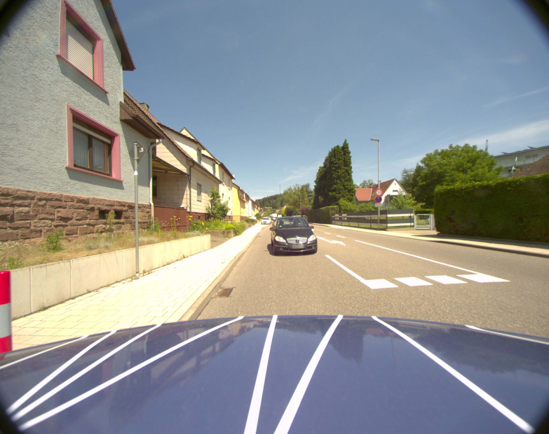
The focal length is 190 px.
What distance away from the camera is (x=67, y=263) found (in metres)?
3.68

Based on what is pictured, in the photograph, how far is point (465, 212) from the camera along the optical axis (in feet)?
31.6

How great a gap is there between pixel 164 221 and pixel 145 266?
19.3ft

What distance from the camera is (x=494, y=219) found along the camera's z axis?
8426 millimetres

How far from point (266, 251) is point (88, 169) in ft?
23.9

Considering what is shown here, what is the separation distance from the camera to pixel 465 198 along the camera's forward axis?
967 centimetres

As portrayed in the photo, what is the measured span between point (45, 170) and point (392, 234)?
702 inches

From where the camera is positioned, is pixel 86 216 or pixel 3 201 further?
pixel 86 216

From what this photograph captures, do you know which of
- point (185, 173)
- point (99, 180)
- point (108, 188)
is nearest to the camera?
point (99, 180)

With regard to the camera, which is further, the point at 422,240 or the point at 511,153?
the point at 511,153

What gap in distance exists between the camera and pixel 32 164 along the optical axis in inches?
177

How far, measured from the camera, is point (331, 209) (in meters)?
30.6

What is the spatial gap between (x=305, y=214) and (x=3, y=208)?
2107 inches

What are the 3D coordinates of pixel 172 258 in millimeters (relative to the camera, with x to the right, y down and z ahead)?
(-3207, 1226, 5995)

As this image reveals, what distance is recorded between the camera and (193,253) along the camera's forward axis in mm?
7292

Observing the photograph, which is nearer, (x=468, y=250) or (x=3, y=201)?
(x=3, y=201)

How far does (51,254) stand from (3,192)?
1.79 meters

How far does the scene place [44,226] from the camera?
15.4 feet

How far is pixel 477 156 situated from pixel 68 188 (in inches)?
2312

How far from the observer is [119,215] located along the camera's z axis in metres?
7.11

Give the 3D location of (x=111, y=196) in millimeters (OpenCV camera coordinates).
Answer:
(-5749, -801, 6756)

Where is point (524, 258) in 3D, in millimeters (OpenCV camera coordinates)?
(8025, 1250, 6211)

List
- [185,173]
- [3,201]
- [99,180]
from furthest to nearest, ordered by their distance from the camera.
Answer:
[185,173] > [99,180] > [3,201]
